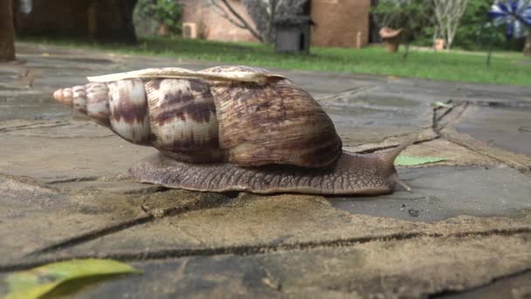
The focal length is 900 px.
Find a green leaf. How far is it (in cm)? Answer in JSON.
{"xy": [416, 160], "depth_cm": 40.2}
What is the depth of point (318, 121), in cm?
33.6
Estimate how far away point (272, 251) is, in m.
0.272
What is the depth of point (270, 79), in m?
0.338
